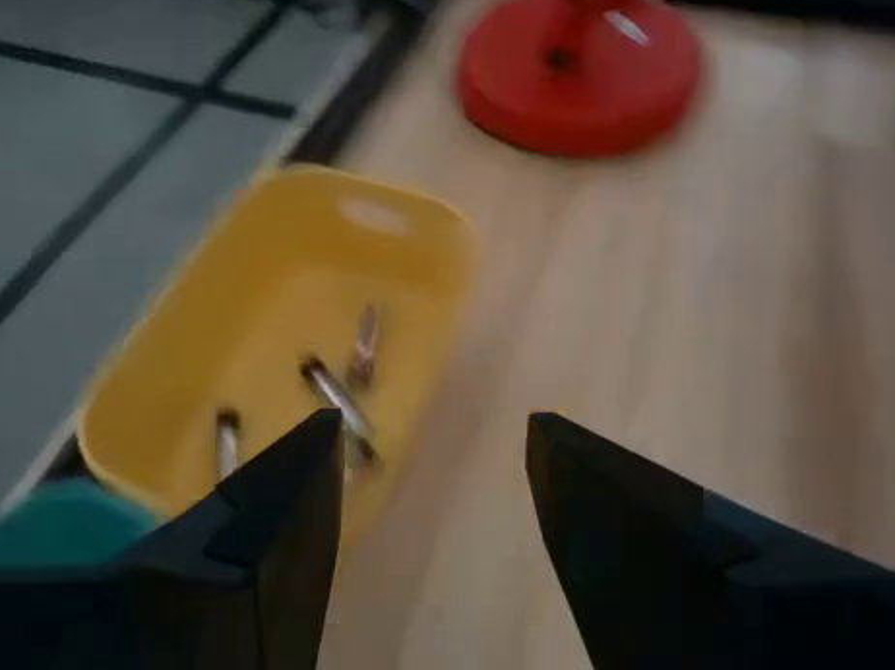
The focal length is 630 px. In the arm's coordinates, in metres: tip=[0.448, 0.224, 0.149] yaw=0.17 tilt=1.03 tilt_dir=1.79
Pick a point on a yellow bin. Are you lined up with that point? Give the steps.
Yellow bin: pixel (276, 349)
Going straight down, the gripper lands at: (438, 631)
Offset right in the picture ~ -0.065 m
Offset up in the picture ~ 0.116 m
Picture right, in the arm's axes = (cos(yaw), sin(yaw)) = (cos(0.17), sin(0.17)) = (0.986, 0.169)
Picture up, in the arm's axes = (-sin(yaw), cos(yaw)) = (-0.169, 0.986)
Move = offset right * picture right + offset up * picture up = -0.065 * (0.986, 0.169) + 0.116 * (-0.169, 0.986) = (-0.084, 0.103) m
New position = tip + move = (0.448, 0.224) + (-0.084, 0.103) = (0.364, 0.327) m
Length of the move = sqrt((-0.084)**2 + 0.103**2) = 0.133 m
Lined up (within 0.02 m)? 0.133 >= 0.02, so no
